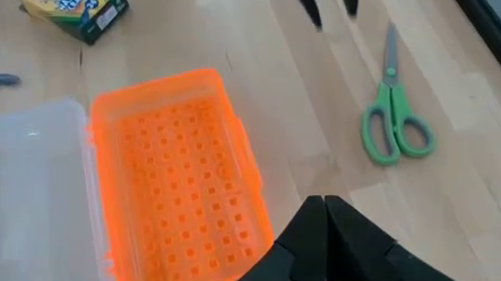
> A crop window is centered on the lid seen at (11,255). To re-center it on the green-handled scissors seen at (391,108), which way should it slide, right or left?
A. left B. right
B
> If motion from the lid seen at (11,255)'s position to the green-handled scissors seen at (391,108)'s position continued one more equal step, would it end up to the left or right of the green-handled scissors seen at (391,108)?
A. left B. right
B
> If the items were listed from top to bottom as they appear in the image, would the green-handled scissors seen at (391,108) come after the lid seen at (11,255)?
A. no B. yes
A
